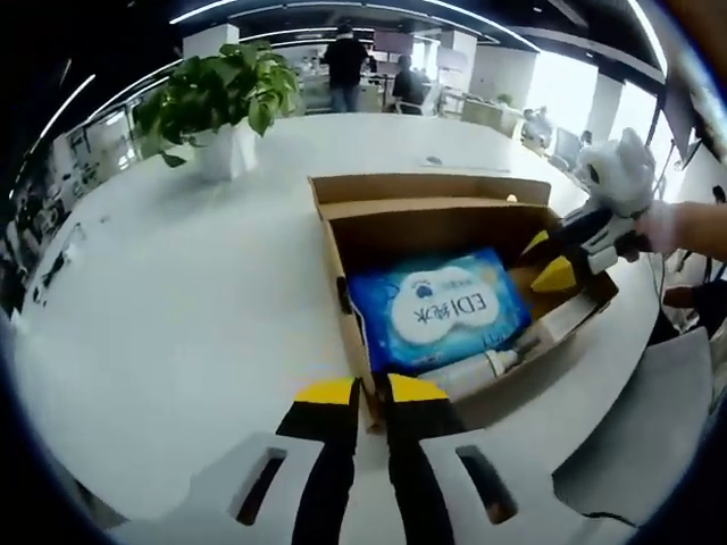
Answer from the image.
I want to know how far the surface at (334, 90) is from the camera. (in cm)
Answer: 214.0 centimeters
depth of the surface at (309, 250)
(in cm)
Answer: 29.0 centimeters
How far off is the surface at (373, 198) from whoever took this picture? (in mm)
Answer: 345 millimeters
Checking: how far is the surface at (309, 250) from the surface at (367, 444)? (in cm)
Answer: 22.5 centimeters
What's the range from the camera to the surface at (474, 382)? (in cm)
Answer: 16.3 centimeters
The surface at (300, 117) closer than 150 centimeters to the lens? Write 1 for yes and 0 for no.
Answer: 1
